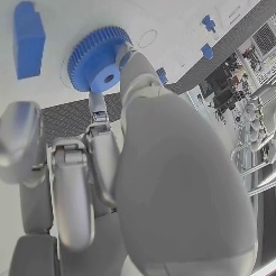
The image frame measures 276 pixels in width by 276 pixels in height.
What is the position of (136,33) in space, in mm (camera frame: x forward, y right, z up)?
(134, -1, 80)

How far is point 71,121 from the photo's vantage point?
21.3cm

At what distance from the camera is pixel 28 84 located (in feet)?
0.31

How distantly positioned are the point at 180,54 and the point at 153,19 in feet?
0.43

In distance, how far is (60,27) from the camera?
7.8 centimetres

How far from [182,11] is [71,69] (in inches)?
4.91

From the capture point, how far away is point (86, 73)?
116mm

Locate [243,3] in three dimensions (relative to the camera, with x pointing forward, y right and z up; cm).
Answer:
(18.5, 18.6, 18.4)

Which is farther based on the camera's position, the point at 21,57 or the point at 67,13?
the point at 67,13

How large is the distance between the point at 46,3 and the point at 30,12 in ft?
0.04

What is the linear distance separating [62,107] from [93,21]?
0.10m

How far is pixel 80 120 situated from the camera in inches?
9.00

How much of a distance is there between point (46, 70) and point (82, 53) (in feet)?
0.10

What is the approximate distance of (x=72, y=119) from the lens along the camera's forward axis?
0.688 ft

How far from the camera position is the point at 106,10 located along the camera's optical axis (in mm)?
91

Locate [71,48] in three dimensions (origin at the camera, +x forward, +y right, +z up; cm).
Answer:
(10.0, -5.1, 5.3)

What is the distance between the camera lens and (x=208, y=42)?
10.49 inches

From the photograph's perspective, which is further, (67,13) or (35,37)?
(67,13)

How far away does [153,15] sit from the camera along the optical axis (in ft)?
0.39

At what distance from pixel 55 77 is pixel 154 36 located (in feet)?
0.36
